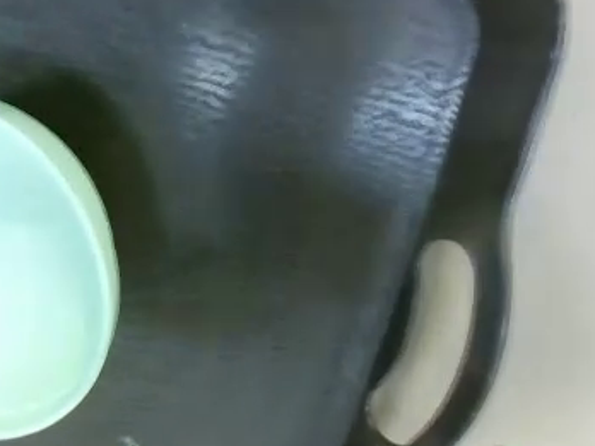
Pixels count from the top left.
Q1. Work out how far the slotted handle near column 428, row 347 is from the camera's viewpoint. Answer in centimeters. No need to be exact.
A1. 23

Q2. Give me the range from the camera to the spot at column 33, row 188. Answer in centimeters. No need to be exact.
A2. 15

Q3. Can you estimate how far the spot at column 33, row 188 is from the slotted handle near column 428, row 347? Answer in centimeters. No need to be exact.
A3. 15

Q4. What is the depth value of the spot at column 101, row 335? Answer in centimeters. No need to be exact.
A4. 16

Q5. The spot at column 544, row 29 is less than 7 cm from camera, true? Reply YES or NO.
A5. NO.

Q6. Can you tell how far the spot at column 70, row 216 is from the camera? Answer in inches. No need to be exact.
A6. 6

